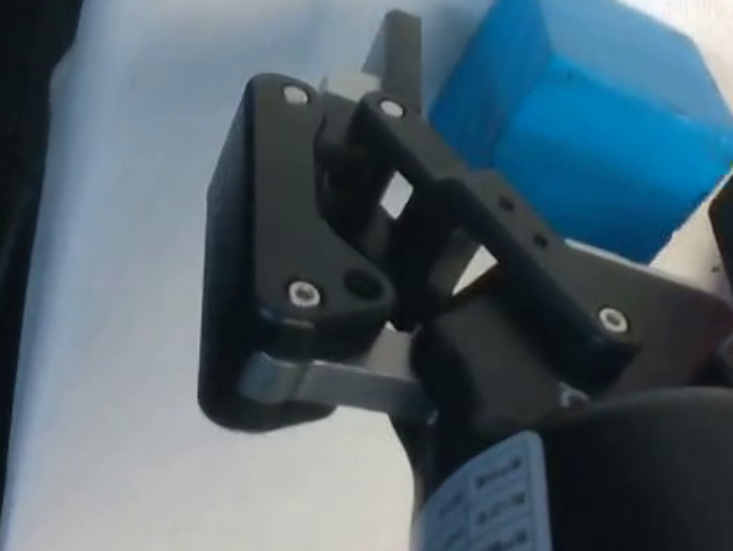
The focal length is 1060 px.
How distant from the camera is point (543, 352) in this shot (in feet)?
0.495

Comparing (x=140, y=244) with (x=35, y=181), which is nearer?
(x=140, y=244)

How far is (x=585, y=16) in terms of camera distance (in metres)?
0.234

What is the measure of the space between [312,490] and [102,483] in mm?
72

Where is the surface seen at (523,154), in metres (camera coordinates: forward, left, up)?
(0.221, -0.033, 0.025)

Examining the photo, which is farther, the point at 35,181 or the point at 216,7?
the point at 35,181

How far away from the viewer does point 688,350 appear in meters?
0.153

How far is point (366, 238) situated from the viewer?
0.195m

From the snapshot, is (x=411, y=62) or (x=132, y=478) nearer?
(x=411, y=62)

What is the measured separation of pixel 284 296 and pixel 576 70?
0.311 feet

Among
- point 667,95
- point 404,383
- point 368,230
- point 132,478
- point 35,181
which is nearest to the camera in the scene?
point 404,383

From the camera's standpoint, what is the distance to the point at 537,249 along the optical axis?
0.160 metres

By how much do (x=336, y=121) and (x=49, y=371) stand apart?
0.185 meters

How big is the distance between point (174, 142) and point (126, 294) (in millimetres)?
57

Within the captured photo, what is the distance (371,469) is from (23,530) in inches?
5.03

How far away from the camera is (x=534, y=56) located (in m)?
0.217

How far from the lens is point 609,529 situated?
109 mm

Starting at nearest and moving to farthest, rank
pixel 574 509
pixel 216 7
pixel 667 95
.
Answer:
pixel 574 509 < pixel 667 95 < pixel 216 7

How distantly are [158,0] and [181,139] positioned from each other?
39mm

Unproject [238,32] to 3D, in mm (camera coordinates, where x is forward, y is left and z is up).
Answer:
(263, 31, 60)

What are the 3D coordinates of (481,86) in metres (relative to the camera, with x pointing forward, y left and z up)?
(0.242, -0.027, 0.043)

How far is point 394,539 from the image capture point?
15.63 inches

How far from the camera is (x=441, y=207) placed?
6.93 inches
